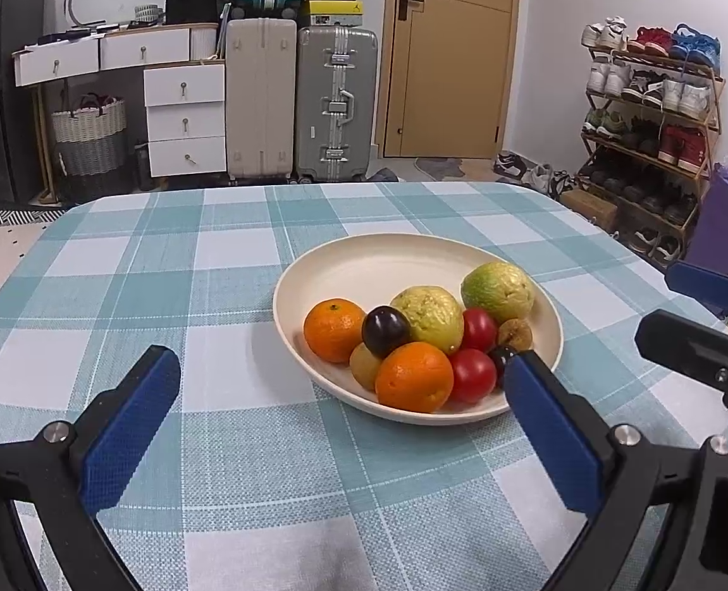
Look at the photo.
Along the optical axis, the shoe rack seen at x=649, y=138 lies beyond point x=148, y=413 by 136.4 centimetres.
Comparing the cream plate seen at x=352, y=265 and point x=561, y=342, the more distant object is the cream plate seen at x=352, y=265.
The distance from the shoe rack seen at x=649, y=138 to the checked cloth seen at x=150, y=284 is 213.0 centimetres.
